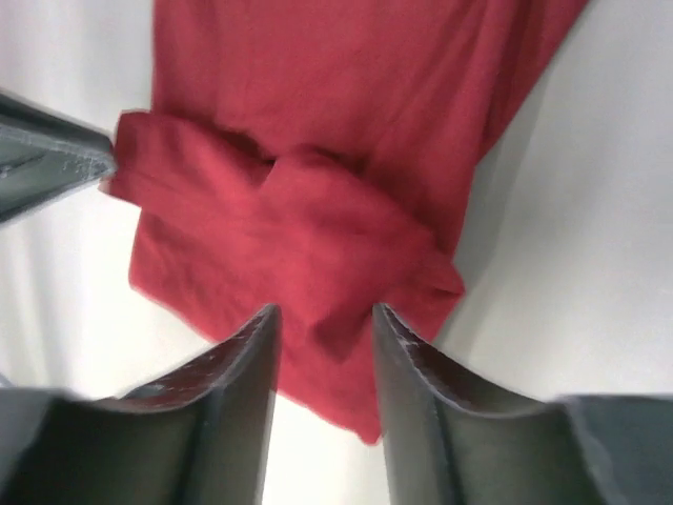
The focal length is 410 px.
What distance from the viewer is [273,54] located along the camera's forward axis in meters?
0.224

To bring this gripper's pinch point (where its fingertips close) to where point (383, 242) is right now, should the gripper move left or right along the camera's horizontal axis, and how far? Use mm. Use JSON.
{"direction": "right", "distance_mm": 25}

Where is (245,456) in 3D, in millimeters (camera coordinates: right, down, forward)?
(-19, 41, 84)

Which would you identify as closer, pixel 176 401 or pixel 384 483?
pixel 176 401

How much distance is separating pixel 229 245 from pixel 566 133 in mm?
198

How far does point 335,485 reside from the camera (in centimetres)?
29.8

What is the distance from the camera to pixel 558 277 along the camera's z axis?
0.187 meters

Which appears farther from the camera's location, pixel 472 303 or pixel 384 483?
pixel 384 483

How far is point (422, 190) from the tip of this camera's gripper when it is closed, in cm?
8.8

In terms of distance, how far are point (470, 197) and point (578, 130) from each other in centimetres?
5.2

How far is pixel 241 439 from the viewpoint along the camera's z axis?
0.263 ft

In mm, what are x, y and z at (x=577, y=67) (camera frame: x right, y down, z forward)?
(97, -76, 164)

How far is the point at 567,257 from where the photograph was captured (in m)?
0.183

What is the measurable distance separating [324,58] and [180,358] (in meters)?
0.279

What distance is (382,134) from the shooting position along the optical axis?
206 millimetres

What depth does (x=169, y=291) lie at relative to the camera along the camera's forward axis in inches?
12.46

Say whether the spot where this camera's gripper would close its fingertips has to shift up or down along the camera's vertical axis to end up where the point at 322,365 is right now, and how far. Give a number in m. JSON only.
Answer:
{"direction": "down", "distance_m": 0.044}

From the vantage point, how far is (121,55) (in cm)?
30.5

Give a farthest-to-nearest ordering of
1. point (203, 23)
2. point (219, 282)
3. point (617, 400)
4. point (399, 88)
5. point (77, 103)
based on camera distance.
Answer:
1. point (77, 103)
2. point (219, 282)
3. point (203, 23)
4. point (399, 88)
5. point (617, 400)

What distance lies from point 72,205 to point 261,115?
269mm

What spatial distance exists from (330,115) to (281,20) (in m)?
0.060

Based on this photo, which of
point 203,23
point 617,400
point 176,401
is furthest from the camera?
point 203,23

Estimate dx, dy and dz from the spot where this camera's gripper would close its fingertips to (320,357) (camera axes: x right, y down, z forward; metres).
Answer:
(-0.006, 0.039, 0.091)

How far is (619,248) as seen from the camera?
0.563 feet

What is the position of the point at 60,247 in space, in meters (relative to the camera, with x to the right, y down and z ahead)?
(-0.291, -0.009, 0.430)

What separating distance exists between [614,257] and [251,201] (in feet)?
0.568

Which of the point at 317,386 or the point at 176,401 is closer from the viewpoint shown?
the point at 176,401
